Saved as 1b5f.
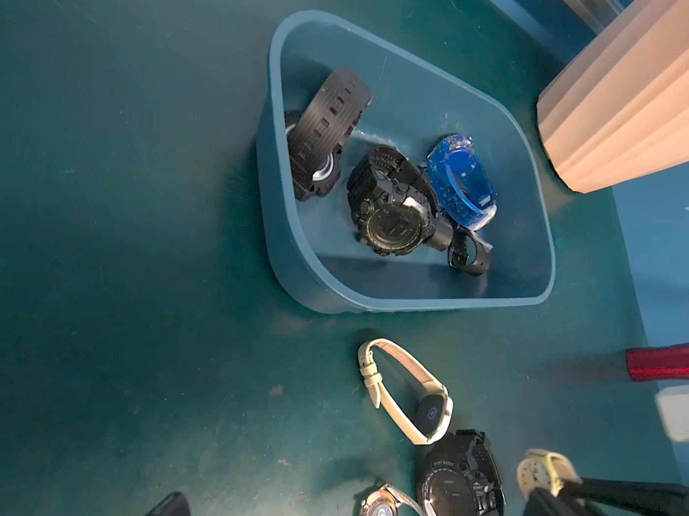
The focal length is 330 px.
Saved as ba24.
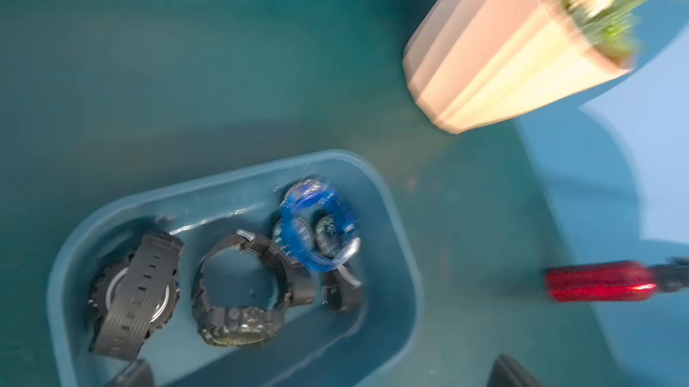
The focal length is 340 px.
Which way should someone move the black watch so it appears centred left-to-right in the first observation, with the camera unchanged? left
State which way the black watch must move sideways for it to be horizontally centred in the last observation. right
